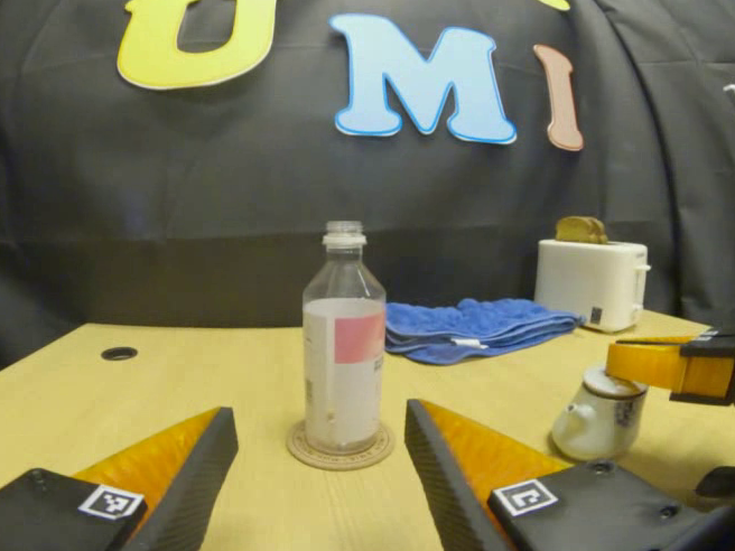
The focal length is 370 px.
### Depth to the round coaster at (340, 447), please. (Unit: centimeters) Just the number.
27.3

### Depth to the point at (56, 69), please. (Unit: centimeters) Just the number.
43.2

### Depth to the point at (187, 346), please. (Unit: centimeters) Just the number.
52.6

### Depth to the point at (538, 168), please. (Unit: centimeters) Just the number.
74.6

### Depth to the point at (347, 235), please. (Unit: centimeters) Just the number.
25.5

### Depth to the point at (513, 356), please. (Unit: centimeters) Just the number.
51.8

